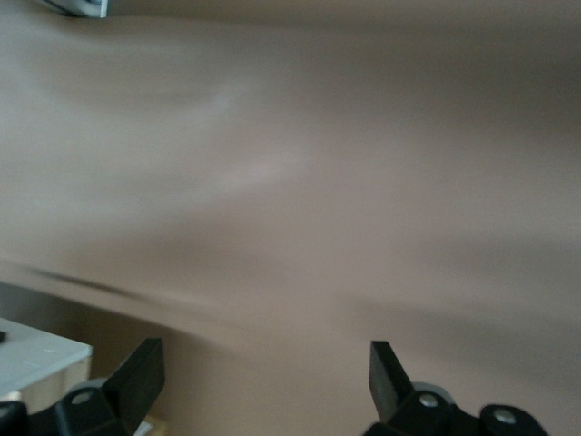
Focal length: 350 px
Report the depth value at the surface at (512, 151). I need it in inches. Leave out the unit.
11.9
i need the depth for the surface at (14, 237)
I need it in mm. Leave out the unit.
491
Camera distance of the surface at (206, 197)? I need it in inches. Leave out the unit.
15.5
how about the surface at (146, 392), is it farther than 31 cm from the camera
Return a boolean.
false
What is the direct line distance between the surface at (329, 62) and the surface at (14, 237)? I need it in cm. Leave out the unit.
48.8
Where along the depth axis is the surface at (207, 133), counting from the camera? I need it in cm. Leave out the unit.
38.8
